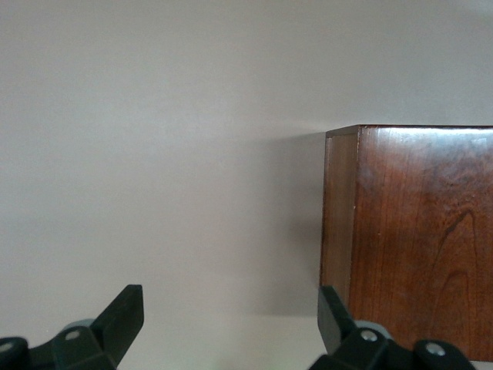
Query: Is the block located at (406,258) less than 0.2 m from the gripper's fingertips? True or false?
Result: False
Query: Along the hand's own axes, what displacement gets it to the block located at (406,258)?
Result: Right 0.234 m, down 0.060 m, forward 0.254 m
